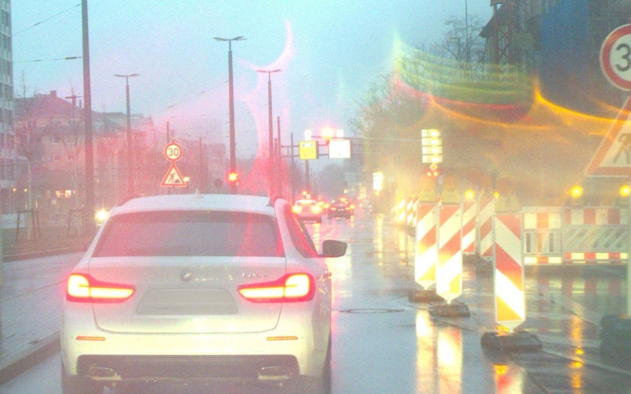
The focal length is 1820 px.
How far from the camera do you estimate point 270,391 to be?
11303 millimetres

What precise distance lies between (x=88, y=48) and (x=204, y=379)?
5.59 m

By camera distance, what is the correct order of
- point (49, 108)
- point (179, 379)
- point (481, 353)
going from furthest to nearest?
point (481, 353), point (49, 108), point (179, 379)

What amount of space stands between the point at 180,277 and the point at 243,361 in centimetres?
64

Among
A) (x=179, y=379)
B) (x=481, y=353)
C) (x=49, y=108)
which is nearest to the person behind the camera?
(x=179, y=379)

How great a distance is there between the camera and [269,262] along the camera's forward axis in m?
11.2

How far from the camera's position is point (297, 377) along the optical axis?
11144mm

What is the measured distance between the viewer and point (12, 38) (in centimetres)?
1593

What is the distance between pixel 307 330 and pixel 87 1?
5848mm

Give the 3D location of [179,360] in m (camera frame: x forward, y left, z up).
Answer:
(11.11, 0.83, -1.00)

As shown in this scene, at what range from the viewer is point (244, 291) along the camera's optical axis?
11.1m

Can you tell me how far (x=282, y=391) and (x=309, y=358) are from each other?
0.40m

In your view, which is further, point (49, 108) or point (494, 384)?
point (494, 384)

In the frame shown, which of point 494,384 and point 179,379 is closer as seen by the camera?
point 179,379

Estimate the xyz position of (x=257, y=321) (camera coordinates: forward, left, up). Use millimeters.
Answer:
(11138, 354, -756)

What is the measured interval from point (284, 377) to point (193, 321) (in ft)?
2.15

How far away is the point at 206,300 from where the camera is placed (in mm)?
11188

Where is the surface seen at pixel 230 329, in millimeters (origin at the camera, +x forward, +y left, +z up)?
(11118, 520, -804)

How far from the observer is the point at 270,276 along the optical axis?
1117 cm

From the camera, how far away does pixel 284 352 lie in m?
11.1

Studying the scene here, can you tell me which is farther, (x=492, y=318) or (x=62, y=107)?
(x=492, y=318)

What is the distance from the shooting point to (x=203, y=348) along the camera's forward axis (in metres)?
11.1

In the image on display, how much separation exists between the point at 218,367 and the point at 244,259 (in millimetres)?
678
